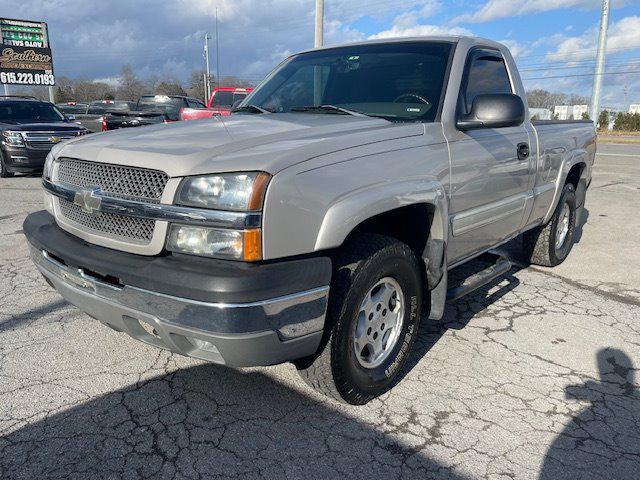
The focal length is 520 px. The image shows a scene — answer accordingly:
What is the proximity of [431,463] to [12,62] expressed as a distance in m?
26.8

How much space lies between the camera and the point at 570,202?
17.9ft

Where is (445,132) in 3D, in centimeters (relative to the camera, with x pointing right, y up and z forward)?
(74, 63, 309)

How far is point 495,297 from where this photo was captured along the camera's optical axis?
175 inches

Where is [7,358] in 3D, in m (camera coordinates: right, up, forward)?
(-1.89, -0.72, 3.17)

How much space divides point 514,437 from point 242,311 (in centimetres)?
151

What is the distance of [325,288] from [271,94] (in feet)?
7.57

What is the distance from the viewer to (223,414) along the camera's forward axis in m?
2.68

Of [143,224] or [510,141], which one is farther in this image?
[510,141]

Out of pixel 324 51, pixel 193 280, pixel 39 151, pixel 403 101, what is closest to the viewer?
pixel 193 280

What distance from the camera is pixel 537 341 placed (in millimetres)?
3627

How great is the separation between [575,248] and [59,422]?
575 centimetres

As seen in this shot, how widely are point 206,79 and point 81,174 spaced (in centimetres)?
5297

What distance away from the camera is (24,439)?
7.96 feet

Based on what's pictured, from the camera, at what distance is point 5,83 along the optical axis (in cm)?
2406

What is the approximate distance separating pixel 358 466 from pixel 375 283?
2.76 ft

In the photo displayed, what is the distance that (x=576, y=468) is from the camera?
2.34 metres

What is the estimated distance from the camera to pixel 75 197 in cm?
263

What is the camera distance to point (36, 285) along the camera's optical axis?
4406 mm

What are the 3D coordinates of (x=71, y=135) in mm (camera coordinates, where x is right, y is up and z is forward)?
(-5398, 2270, 11391)

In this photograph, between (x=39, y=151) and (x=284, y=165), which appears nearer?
(x=284, y=165)

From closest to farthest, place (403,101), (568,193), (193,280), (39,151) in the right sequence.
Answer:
1. (193,280)
2. (403,101)
3. (568,193)
4. (39,151)
